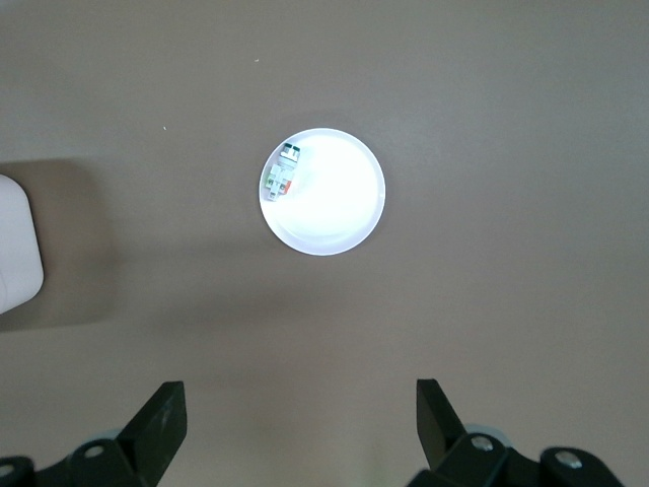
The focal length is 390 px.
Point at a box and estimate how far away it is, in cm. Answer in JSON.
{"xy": [19, 244], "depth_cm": 54.6}
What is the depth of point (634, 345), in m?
0.630
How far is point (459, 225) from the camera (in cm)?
60.1
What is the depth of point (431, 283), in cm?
61.5
